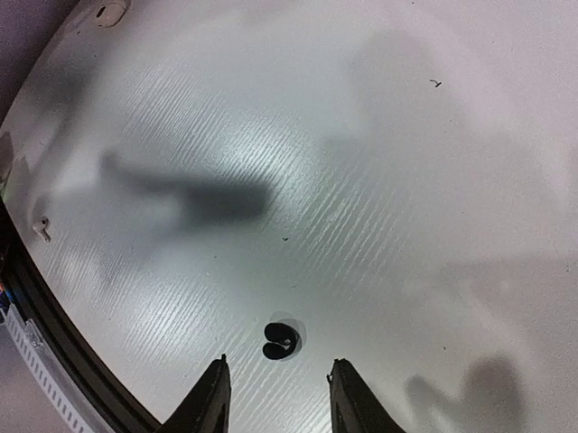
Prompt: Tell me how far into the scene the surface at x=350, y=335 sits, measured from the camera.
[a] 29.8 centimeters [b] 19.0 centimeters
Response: b

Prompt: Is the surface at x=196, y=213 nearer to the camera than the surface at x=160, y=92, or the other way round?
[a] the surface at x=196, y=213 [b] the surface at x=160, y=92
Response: a

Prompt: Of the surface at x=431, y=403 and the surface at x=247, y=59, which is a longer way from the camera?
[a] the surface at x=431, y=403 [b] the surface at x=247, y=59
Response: b

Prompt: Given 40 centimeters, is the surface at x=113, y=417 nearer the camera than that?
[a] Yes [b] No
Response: a

